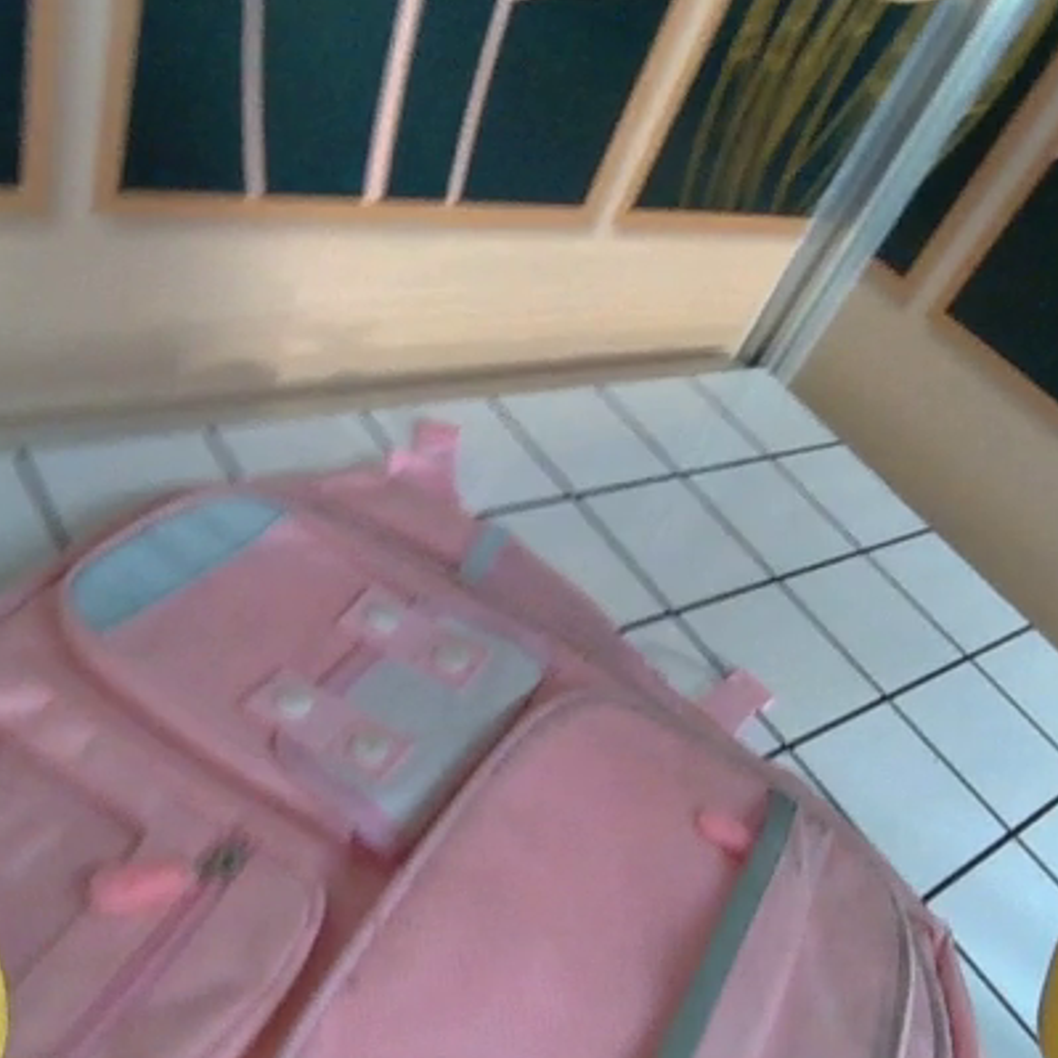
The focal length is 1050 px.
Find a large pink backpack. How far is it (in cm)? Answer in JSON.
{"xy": [393, 913], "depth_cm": 32.0}
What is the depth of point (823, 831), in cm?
36.9
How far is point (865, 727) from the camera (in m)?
0.597
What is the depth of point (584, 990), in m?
0.318
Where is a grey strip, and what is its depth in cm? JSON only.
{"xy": [677, 1051], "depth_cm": 29.6}
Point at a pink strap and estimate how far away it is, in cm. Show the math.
Pixel: (436, 449)
Endpoints: (391, 456), (454, 459)
Span in pixels = sqrt((454 - 391)^2 + (459 - 456)^2) = 63 px
Real span: about 3.9 cm
Distance = focal length * real span / span in pixels = 1050 * 3.9 / 63 = 65.0 cm
